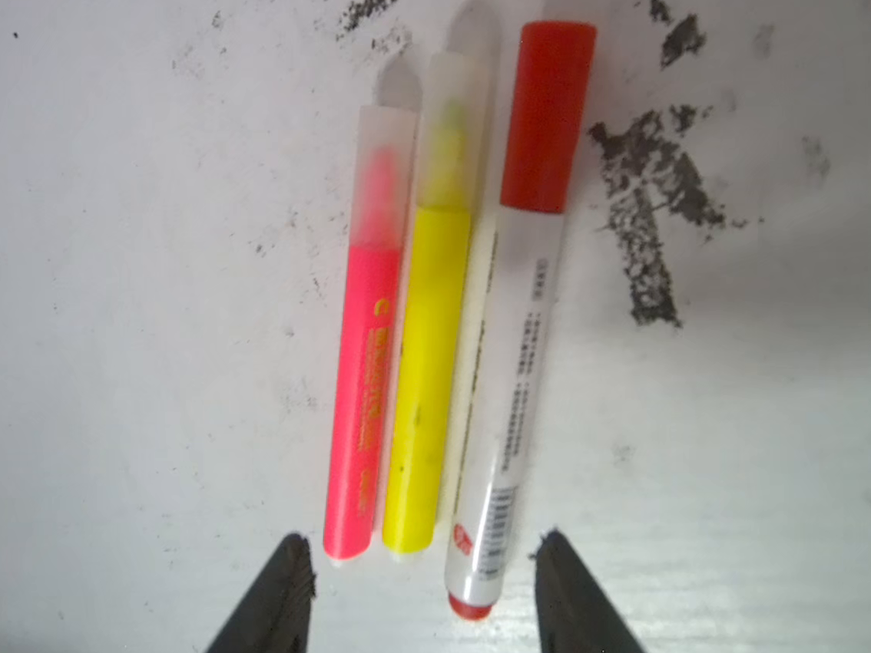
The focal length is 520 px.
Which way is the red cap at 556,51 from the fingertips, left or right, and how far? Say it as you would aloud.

right: three centimetres

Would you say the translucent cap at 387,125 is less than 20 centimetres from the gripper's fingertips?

yes

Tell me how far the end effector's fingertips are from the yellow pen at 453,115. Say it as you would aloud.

nine centimetres

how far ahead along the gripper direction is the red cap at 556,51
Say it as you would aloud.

five centimetres

